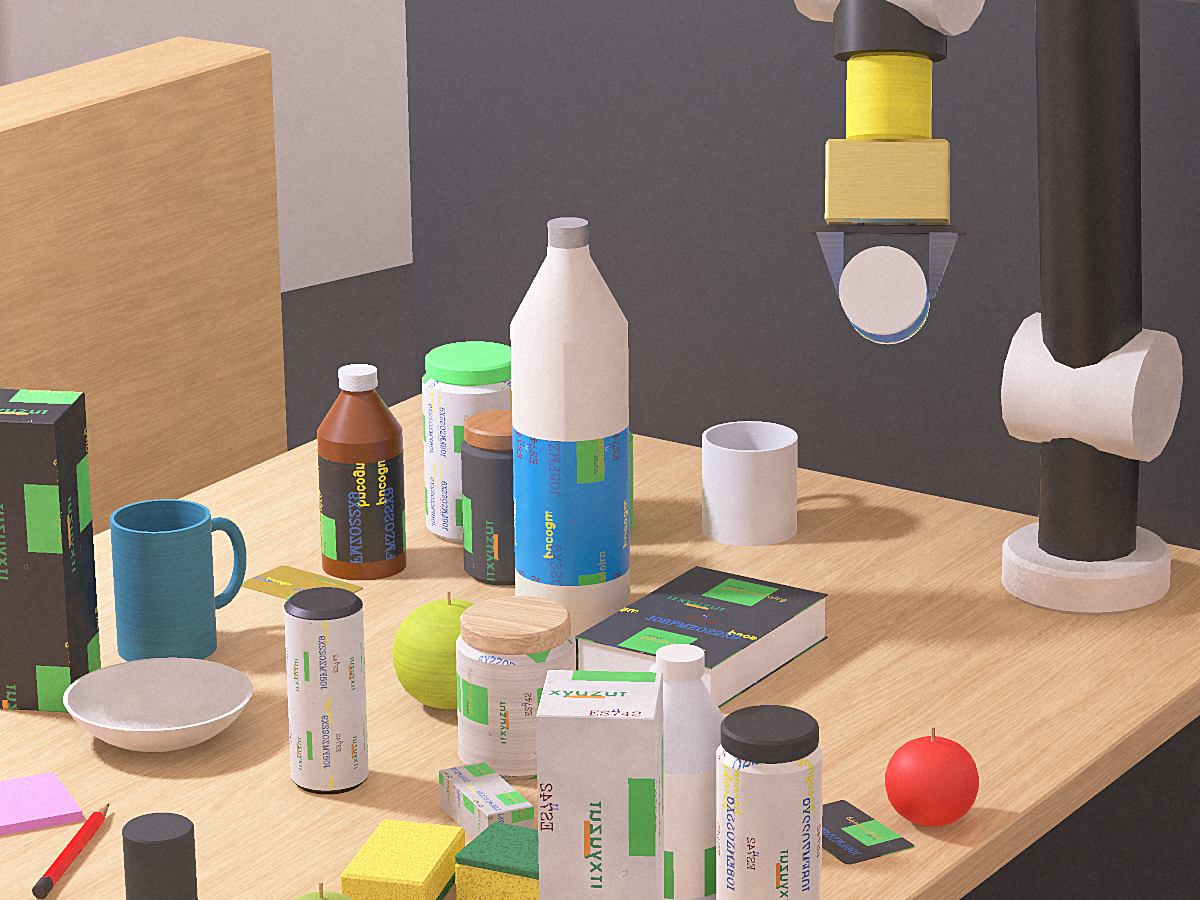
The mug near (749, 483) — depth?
2.87 meters

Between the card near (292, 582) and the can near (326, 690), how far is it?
0.42 meters

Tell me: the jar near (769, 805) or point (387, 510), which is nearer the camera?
The jar near (769, 805)

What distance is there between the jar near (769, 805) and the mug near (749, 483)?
0.72 meters

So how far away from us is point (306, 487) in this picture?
3.03 meters

